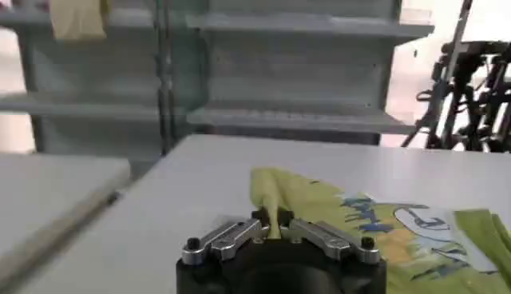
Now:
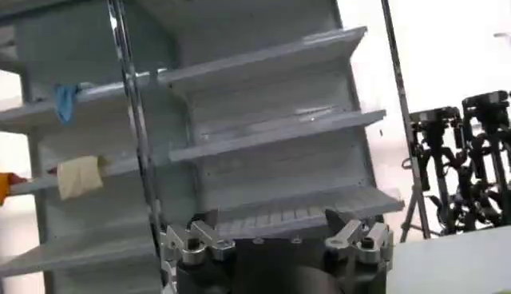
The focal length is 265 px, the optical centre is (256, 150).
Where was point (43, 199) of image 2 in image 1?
[28, 41]
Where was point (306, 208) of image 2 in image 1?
[314, 114]
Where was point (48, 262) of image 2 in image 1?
[38, 106]
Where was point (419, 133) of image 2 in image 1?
[450, 66]
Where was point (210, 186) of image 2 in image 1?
[217, 71]
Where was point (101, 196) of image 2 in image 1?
[96, 55]
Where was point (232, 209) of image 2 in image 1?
[236, 100]
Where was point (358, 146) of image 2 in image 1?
[380, 69]
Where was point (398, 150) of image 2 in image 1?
[415, 82]
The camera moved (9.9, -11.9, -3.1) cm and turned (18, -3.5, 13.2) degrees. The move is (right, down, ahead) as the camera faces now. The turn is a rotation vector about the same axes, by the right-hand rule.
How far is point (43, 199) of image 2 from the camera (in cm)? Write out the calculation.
In image 1: (28, 41)
Lens distortion: small
With the camera's turn undone = (28, 41) rotated by (-18, 3.5, -13.2) degrees = (56, 179)
Parallax in y = 179 − 199 = -20 px
Pixels from centre = 179 − 150 = 29 px
Depth = (focal length × move down − pixels from centre × move ahead) ÷ parallax = (265 × (-11.9) − 29 × (-3.1)) ÷ (-20) = (-3153.5 − (-89.9)) ÷ (-20) = -3063.6 ÷ (-20) = 153.2 cm
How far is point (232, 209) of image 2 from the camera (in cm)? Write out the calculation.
In image 1: (236, 100)
Lens distortion: small
With the camera's turn undone = (236, 100) rotated by (-18, 3.5, -13.2) degrees = (251, 187)
Parallax in y = 187 − 209 = -22 px
Pixels from centre = 187 − 150 = 37 px
Depth = (focal length × move down − pixels from centre × move ahead) ÷ parallax = (265 × (-11.9) − 37 × (-3.1)) ÷ (-22) = (-3153.5 − (-114.7)) ÷ (-22) = -3038.8 ÷ (-22) = 138.1 cm
